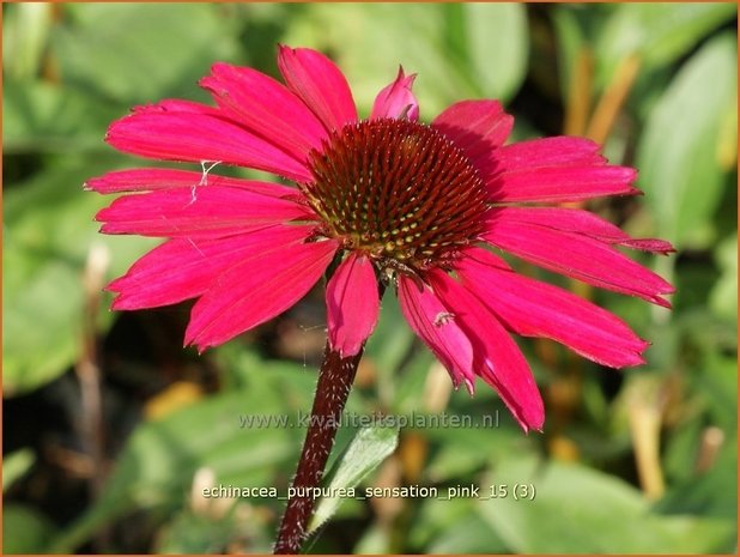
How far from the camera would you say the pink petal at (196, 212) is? Roughly 23.3 cm.
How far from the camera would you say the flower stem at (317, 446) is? Roughly 22.7 cm.
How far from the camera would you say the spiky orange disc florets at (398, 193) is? Roughly 24.6 cm.
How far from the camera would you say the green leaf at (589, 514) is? Roughly 36.8 cm.
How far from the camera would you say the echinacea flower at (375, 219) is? Roughly 24.0 cm.
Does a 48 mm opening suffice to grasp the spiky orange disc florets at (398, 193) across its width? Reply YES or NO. YES.
